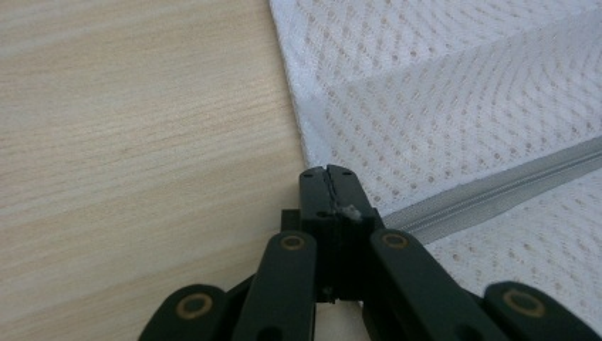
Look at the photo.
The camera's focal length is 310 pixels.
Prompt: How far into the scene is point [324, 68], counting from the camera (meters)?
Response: 0.13 metres.

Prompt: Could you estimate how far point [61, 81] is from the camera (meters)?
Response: 0.10 metres.

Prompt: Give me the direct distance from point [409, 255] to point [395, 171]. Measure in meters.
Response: 0.06 metres.

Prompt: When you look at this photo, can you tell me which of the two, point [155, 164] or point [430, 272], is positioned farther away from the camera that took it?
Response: Point [155, 164].

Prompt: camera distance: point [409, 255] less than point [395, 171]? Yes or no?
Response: Yes.

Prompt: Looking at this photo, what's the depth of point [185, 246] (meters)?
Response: 0.11 metres.

